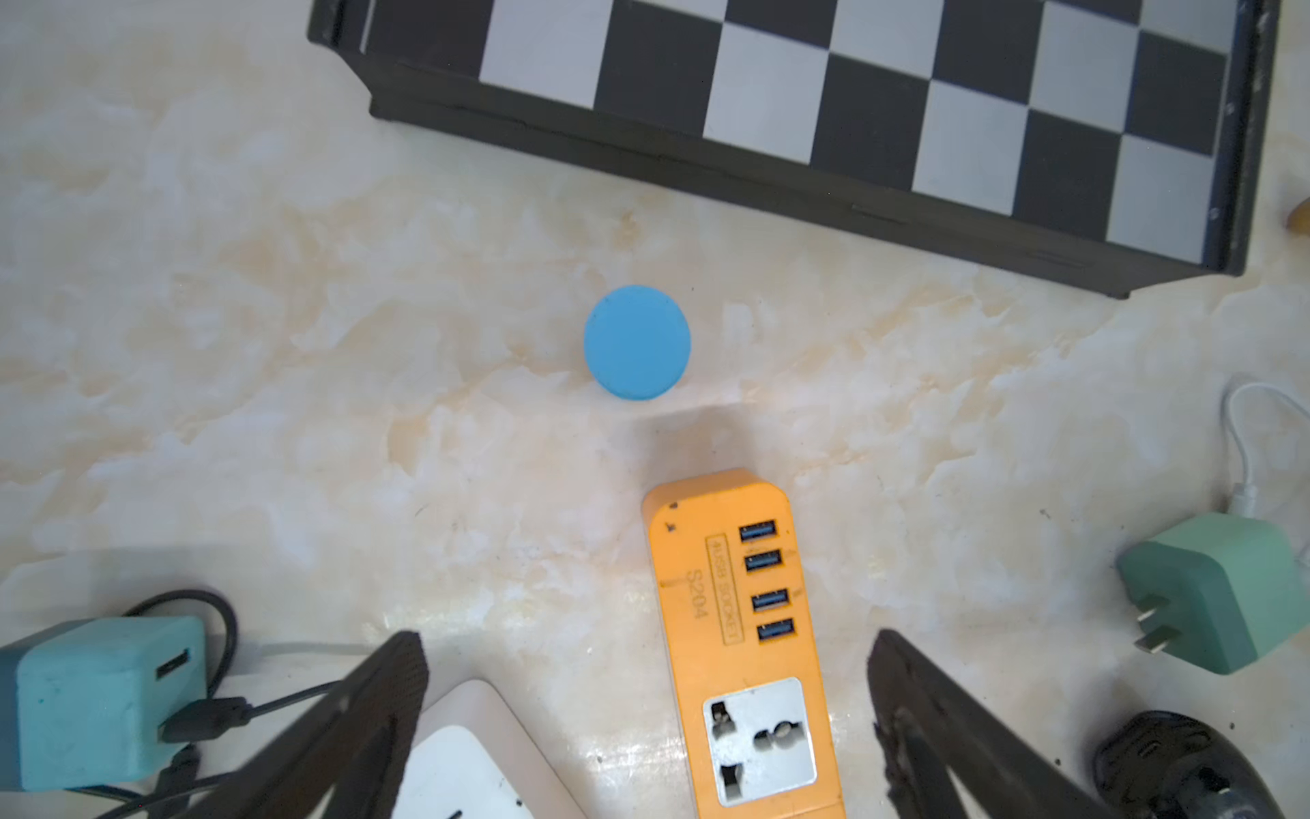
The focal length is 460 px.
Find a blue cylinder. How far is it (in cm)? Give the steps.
Location: (636, 342)
Edge pixels: (583, 342), (690, 342)
Size in pixels = 690 - 583 = 107 px
Real size ~ 2.9 cm
Depth = focal length * real size / size in pixels = 460 * 2.9 / 107 = 12.5 cm
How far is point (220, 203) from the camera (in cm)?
17.1
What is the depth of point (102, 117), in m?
0.169
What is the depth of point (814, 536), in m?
0.186
